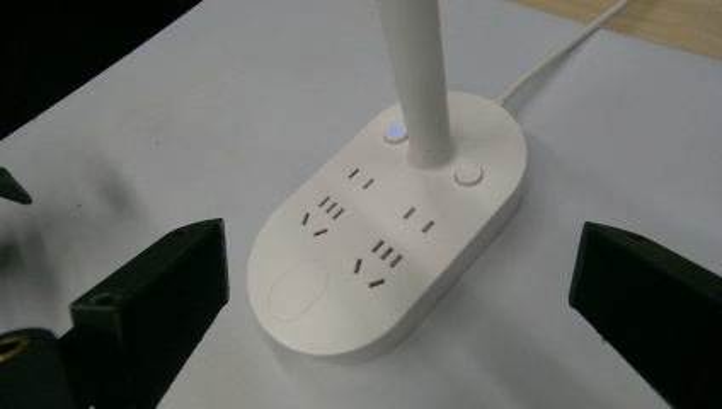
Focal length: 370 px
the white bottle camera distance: White bottle not found
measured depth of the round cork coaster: Not in view
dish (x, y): Not in this picture
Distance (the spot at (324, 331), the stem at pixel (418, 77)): 12 cm
